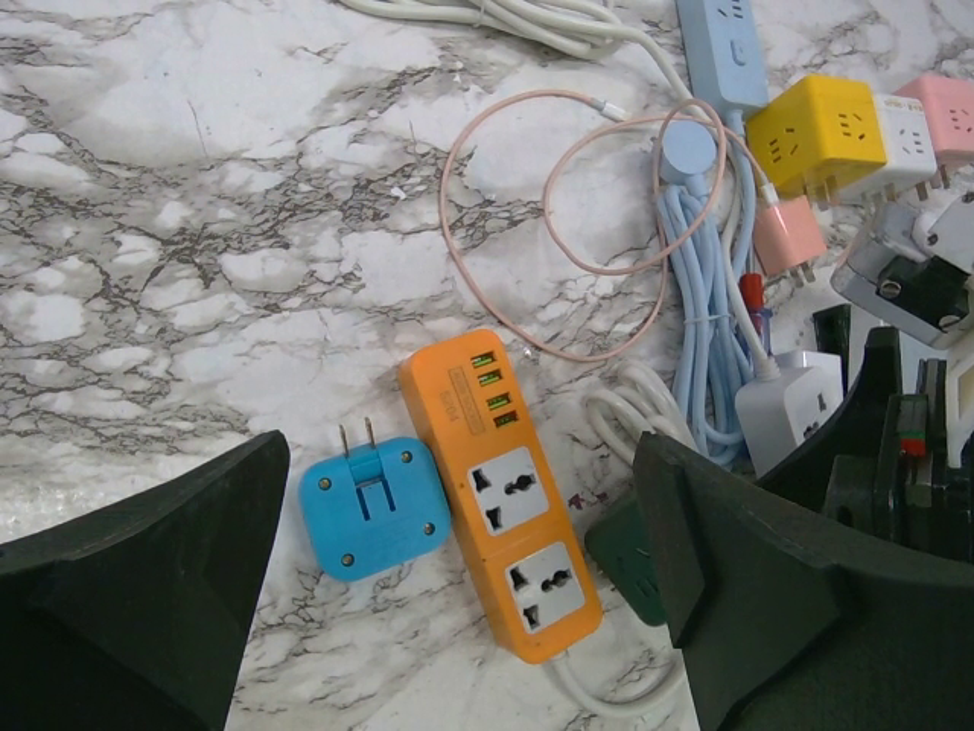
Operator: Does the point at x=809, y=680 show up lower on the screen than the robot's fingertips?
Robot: Yes
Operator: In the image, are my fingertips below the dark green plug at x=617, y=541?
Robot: No
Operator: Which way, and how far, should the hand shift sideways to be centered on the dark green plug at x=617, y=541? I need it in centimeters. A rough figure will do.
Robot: 7 cm right
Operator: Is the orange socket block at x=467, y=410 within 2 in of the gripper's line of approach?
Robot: No
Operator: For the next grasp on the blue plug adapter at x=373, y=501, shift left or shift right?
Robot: Left
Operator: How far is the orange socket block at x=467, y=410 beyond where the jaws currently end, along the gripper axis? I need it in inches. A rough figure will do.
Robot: Approx. 3 in
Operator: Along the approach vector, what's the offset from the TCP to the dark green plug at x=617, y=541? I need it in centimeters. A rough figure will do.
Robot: Approx. 4 cm
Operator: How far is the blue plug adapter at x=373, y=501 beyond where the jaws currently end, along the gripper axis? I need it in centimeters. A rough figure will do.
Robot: Approx. 5 cm
